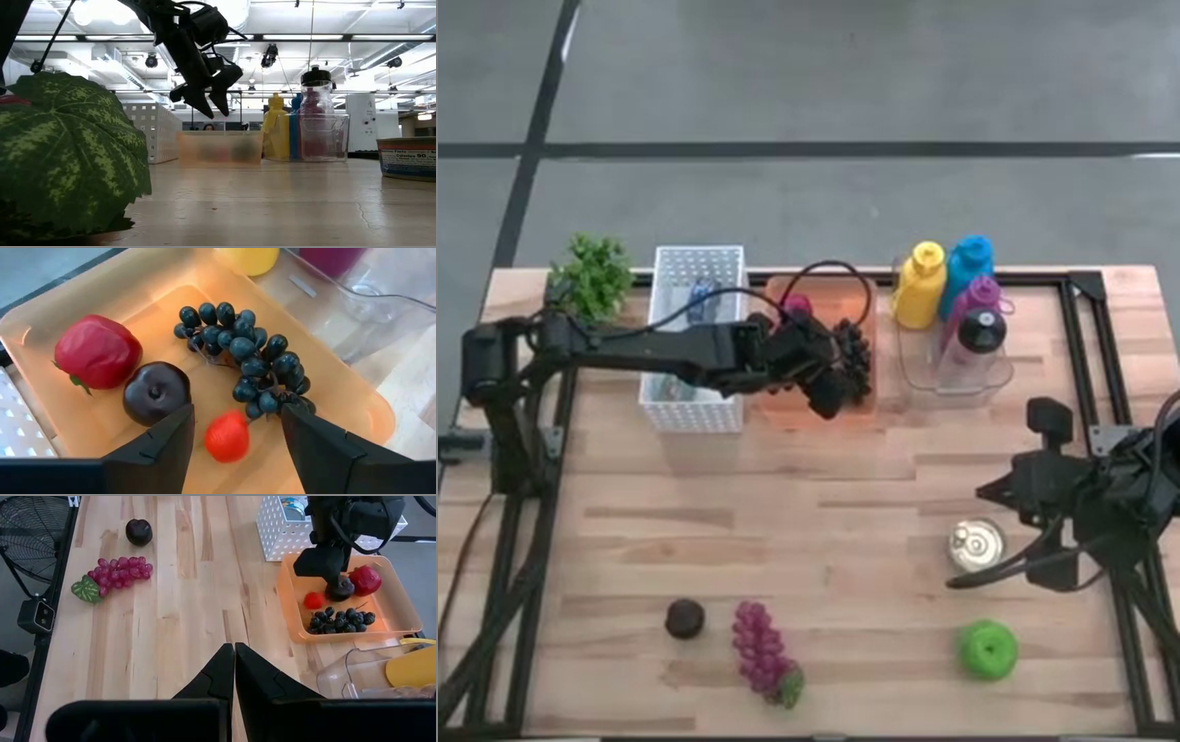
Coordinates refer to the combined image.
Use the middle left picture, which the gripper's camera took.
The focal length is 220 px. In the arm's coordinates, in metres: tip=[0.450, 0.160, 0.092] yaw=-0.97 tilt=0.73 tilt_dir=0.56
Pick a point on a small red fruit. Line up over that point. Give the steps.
Small red fruit: at (227, 436)
Going straight down, the gripper lands at: (230, 429)
Offset right in the picture ≈ -0.003 m
Offset up in the picture ≈ -0.005 m
Picture right, in the arm's axes = (cos(yaw), sin(yaw)) = (cos(-0.97), sin(-0.97)) = (0.565, -0.825)
Picture up, in the arm's axes = (-sin(yaw), cos(yaw)) = (0.825, 0.565)
Move = offset right · picture right + offset up · picture up = -0.003 · (0.565, -0.825) + (-0.005) · (0.825, 0.565) = (-0.006, 0.000) m
New position = tip + move = (0.450, 0.160) + (-0.006, 0.000) = (0.444, 0.160) m
Distance to move = √((-0.006)² + 0.000²) = 0.006 m
Lined up to begin with (within 0.02 m)? 0.006 < 0.02, so yes
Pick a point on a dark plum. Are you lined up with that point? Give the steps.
Dark plum: at (156, 392)
Going straight down, the gripper lands at: (230, 429)
Offset right in the picture ≈ -0.057 m
Offset up in the picture ≈ 0.026 m
Picture right, in the arm's axes = (cos(yaw), sin(yaw)) = (cos(-0.97), sin(-0.97)) = (0.565, -0.825)
Picture up, in the arm's axes = (-sin(yaw), cos(yaw)) = (0.825, 0.565)
Move = offset right · picture right + offset up · picture up = -0.057 · (0.565, -0.825) + 0.026 · (0.825, 0.565) = (-0.011, 0.062) m
New position = tip + move = (0.450, 0.160) + (-0.011, 0.062) = (0.439, 0.222) m
Distance to move = √((-0.011)² + 0.062²) = 0.063 m
Lined up (within 0.02 m)? 0.063 ≥ 0.02, so no
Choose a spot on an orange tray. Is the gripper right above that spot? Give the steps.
Orange tray: at (341, 395)
Going straight down, the gripper lands at: (230, 429)
Offset right in the picture ≈ 0.090 m
Offset up in the picture ≈ 0.027 m
Picture right, in the arm's axes = (cos(yaw), sin(yaw)) = (cos(-0.97), sin(-0.97)) = (0.565, -0.825)
Picture up, in the arm's axes = (-sin(yaw), cos(yaw)) = (0.825, 0.565)
Move = offset right · picture right + offset up · picture up = 0.090 · (0.565, -0.825) + 0.027 · (0.825, 0.565) = (0.073, -0.059) m
New position = tip + move = (0.450, 0.160) + (0.073, -0.059) = (0.523, 0.101) m
Distance to move = √(0.073² + (-0.059)²) = 0.094 m
Lined up (within 0.02 m)? 0.094 ≥ 0.02, so no
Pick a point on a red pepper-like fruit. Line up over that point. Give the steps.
Red pepper-like fruit: at (97, 350)
Going straight down, the gripper lands at: (230, 429)
Offset right in the picture ≈ -0.105 m
Offset up in the picture ≈ 0.057 m
Picture right, in the arm's axes = (cos(yaw), sin(yaw)) = (cos(-0.97), sin(-0.97)) = (0.565, -0.825)
Picture up, in the arm's axes = (-sin(yaw), cos(yaw)) = (0.825, 0.565)
Move = offset right · picture right + offset up · picture up = -0.105 · (0.565, -0.825) + 0.057 · (0.825, 0.565) = (-0.012, 0.119) m
New position = tip + move = (0.450, 0.160) + (-0.012, 0.119) = (0.438, 0.279) m
Distance to move = √((-0.012)² + 0.119²) = 0.120 m
Lined up to begin with (within 0.02 m)? 0.120 ≥ 0.02, so no
